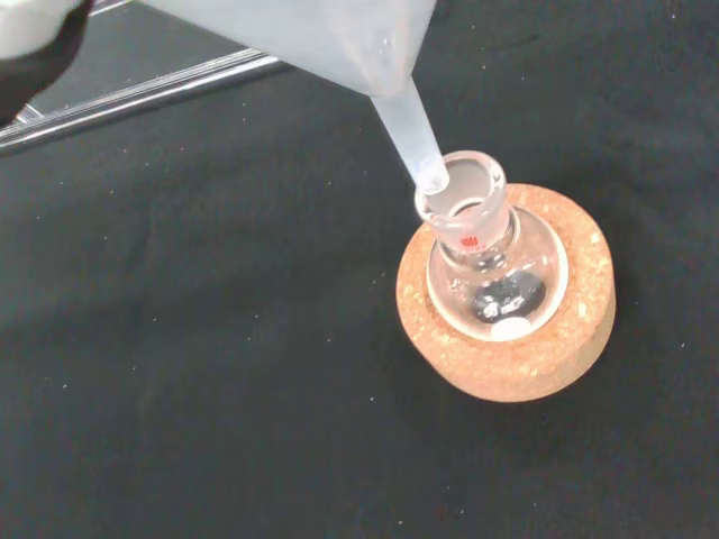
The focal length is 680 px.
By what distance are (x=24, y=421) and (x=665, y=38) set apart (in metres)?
0.34

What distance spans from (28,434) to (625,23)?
33.8 centimetres

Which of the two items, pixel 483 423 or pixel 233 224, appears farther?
pixel 233 224

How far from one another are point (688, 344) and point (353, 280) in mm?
135

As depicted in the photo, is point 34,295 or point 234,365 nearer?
point 234,365

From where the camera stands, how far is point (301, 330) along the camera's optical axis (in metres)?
0.30

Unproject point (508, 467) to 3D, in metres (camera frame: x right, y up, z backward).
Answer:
(0.052, -0.071, -0.249)

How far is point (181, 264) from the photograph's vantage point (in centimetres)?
34.5

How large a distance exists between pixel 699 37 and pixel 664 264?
0.11m

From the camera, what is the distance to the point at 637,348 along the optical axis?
250 millimetres

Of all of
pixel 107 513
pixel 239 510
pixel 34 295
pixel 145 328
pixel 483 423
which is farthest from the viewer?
pixel 34 295

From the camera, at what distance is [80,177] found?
1.309 feet

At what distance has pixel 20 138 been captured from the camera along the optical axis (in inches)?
17.12

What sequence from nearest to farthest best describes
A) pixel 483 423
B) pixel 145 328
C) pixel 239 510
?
1. pixel 483 423
2. pixel 239 510
3. pixel 145 328

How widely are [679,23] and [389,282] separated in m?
0.17

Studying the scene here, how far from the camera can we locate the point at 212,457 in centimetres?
29.4

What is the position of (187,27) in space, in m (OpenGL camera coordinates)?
(-0.106, 0.148, -0.419)

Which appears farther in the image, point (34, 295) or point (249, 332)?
point (34, 295)

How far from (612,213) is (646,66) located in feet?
0.23

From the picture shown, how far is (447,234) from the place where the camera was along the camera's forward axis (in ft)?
0.67

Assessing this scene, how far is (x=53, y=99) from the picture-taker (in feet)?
1.44

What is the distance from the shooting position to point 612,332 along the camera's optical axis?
255 mm

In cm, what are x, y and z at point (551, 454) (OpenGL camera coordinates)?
(6.7, -6.5, -24.5)
